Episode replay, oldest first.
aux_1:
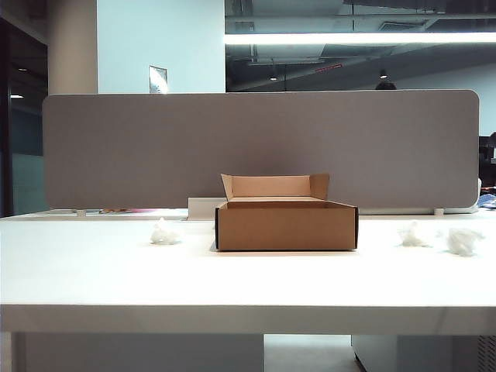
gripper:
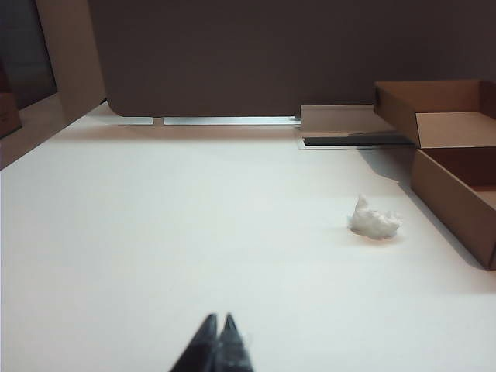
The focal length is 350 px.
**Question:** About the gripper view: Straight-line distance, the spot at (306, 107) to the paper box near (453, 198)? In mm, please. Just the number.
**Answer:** 393

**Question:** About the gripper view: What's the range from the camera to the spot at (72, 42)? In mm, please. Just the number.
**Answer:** 1549

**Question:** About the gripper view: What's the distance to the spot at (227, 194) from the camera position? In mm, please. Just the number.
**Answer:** 504

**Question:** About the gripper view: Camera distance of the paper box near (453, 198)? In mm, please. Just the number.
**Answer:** 407

